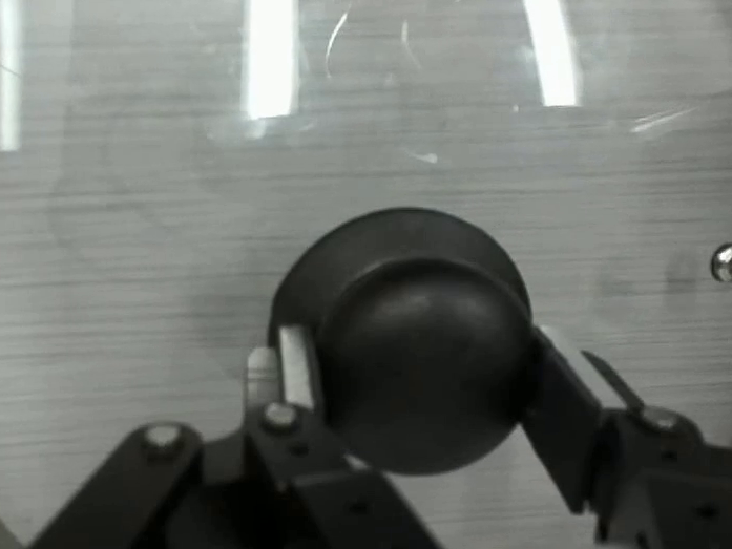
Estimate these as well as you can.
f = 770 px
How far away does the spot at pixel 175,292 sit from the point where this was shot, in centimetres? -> 19.1
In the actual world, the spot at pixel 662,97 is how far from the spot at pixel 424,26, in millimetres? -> 62
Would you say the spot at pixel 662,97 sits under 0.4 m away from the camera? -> yes
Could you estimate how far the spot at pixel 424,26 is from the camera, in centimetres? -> 18.7
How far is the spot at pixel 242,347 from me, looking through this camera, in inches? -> 7.8
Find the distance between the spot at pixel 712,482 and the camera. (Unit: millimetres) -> 109
